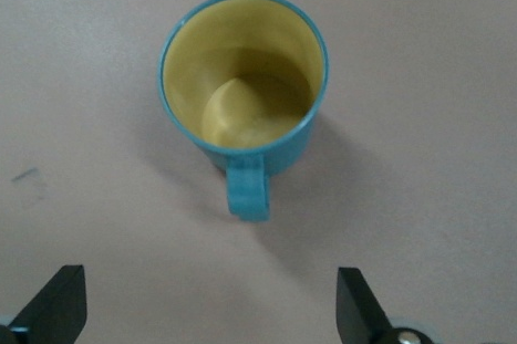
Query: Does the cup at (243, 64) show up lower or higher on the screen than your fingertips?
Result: higher
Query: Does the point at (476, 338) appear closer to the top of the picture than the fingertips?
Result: no
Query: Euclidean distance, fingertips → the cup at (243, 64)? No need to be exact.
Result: 6 in
